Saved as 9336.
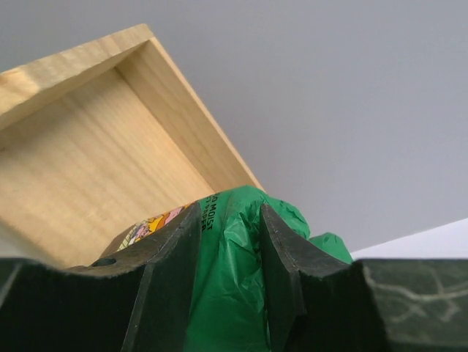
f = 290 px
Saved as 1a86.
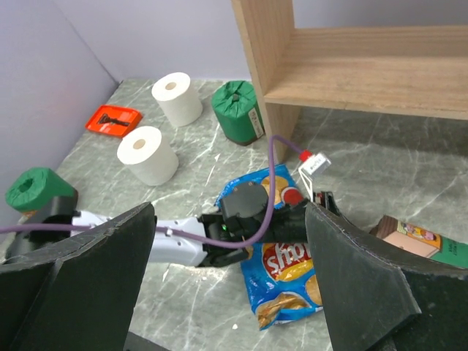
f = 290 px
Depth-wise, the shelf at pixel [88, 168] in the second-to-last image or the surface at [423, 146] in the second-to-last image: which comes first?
Of the shelf at pixel [88, 168] in the second-to-last image and the surface at [423, 146] in the second-to-last image, the lower depth value goes to the shelf at pixel [88, 168] in the second-to-last image.
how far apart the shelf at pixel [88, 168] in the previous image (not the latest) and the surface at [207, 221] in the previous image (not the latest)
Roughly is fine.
From the shelf at pixel [88, 168] in the previous image (not the latest) to the surface at [207, 221] in the previous image (not the latest) it is 12 centimetres.
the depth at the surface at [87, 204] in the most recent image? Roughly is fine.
Seen from the camera, the surface at [87, 204] in the most recent image lies at a depth of 75 centimetres.
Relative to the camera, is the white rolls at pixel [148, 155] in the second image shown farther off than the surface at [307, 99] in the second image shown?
yep
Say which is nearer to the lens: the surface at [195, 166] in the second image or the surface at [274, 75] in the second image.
Comparing how far the surface at [195, 166] in the second image and the surface at [274, 75] in the second image are from the camera, the nearer is the surface at [274, 75] in the second image.
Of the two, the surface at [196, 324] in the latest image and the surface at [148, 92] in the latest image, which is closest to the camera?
Weighing the surface at [196, 324] in the latest image against the surface at [148, 92] in the latest image for camera distance, the nearer is the surface at [196, 324] in the latest image.
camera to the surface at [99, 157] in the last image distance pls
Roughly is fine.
From the lens, the surface at [99, 157] in the last image is about 84 centimetres away.
